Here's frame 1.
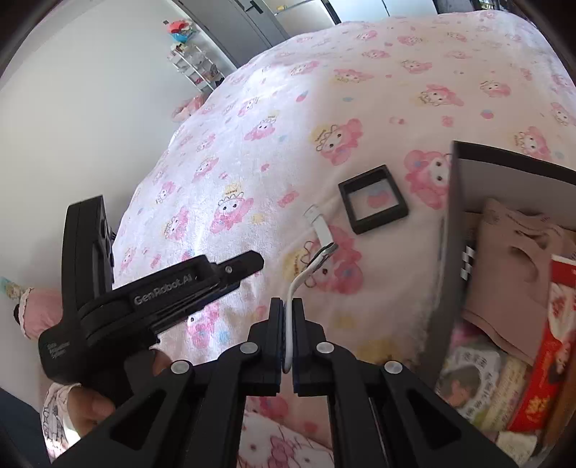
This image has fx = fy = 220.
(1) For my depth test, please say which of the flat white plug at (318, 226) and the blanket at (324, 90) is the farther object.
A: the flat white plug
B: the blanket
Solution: B
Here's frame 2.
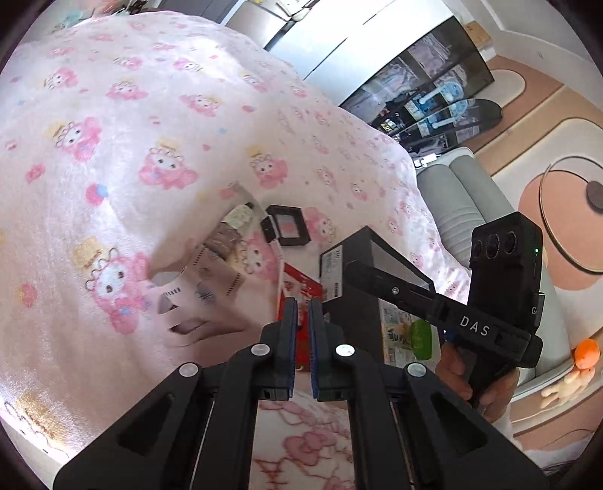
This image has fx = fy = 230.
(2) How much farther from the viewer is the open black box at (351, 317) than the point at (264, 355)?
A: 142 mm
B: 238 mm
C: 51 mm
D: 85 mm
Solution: B
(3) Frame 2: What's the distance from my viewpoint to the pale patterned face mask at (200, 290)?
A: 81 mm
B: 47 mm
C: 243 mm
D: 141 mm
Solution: C
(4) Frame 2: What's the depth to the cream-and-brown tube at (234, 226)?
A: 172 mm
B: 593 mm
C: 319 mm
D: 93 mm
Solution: C
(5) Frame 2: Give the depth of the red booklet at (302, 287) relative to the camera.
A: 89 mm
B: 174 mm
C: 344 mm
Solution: C
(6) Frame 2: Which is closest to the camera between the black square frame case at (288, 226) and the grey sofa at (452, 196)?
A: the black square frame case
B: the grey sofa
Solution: A
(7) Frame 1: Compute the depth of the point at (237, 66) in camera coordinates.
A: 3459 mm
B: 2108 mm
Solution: B
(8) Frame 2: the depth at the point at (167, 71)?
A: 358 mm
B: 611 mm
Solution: A
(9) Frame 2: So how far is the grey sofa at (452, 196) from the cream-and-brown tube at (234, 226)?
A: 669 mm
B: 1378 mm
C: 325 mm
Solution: B
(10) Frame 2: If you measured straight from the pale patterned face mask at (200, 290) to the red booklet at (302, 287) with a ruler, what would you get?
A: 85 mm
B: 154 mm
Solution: B
